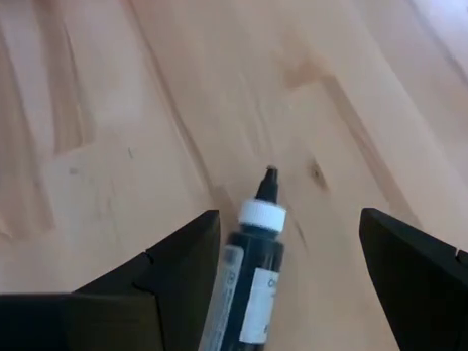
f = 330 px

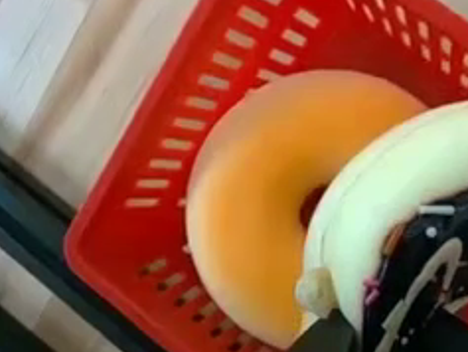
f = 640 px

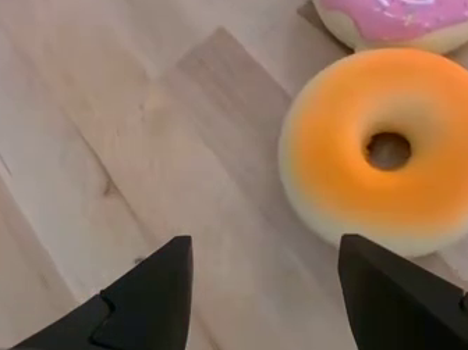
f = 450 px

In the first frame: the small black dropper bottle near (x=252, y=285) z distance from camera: 0.175m
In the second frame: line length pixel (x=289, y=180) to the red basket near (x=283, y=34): 0.041m
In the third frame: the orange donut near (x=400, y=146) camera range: 0.182m
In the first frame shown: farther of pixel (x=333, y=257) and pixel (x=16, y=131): Pixel (x=16, y=131)
